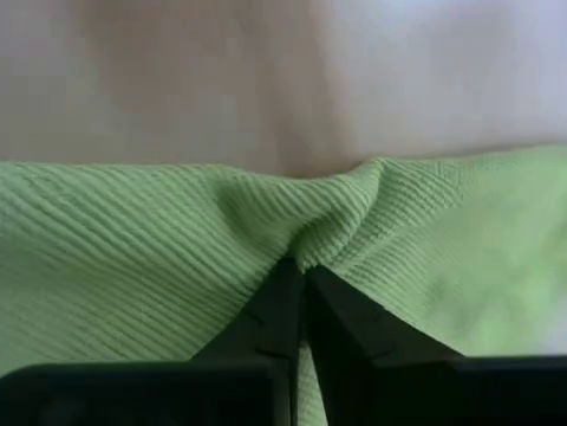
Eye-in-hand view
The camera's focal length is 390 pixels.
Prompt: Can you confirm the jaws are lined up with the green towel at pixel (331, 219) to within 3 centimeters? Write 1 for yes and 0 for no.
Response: 1

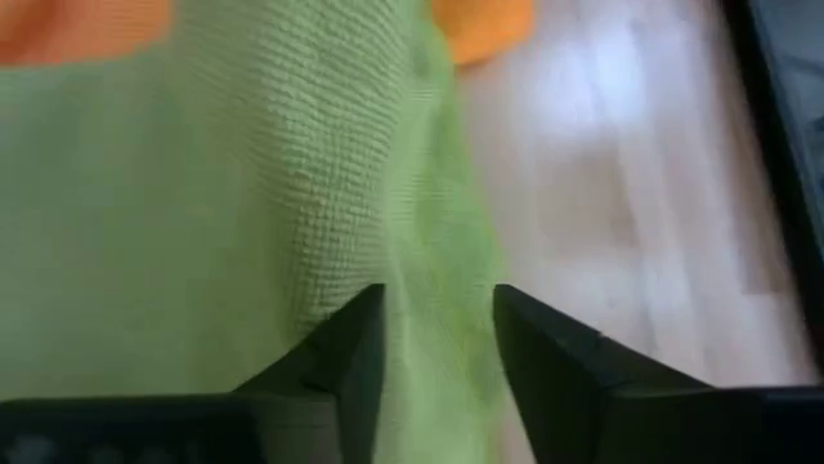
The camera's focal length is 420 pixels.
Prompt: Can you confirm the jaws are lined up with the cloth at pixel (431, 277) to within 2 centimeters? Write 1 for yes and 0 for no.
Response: 1

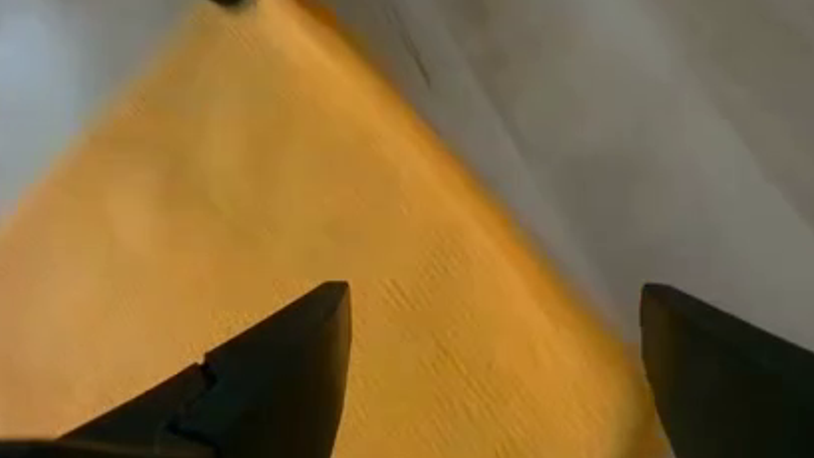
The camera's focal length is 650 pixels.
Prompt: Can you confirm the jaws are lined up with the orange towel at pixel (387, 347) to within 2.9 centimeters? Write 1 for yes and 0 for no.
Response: 0

